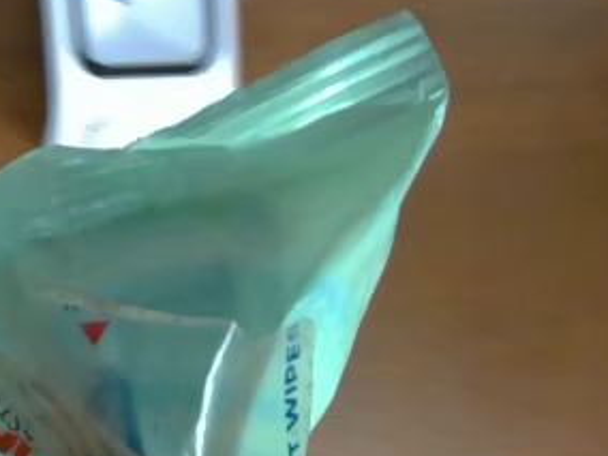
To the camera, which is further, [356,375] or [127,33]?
[356,375]

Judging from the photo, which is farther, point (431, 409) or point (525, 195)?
point (525, 195)

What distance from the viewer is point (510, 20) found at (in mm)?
536

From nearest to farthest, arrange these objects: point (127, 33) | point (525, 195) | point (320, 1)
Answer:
point (127, 33) → point (320, 1) → point (525, 195)

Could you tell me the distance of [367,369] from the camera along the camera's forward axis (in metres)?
0.431

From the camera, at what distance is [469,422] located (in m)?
0.458

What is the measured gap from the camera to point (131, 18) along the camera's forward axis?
32.6 cm

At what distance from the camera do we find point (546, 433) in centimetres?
48.5

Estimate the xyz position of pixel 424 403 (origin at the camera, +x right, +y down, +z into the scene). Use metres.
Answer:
(0.074, 0.110, 0.445)

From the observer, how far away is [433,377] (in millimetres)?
452

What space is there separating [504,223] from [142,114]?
273 mm

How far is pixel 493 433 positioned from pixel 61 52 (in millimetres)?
351

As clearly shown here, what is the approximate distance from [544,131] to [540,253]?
0.089 meters

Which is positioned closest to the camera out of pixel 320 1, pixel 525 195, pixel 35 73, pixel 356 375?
pixel 35 73

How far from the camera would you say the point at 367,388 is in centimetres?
42.8

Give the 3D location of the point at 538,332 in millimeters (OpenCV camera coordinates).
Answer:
(156, 72, 496)

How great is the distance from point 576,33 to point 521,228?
0.163 meters

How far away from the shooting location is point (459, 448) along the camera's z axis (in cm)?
45.1

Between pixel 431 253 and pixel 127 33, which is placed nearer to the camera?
pixel 127 33

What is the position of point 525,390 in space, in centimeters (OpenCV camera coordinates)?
(14.5, 10.9, 48.3)

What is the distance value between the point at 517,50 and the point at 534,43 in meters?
0.018

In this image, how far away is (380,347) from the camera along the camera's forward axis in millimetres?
438

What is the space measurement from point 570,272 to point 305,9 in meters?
0.258
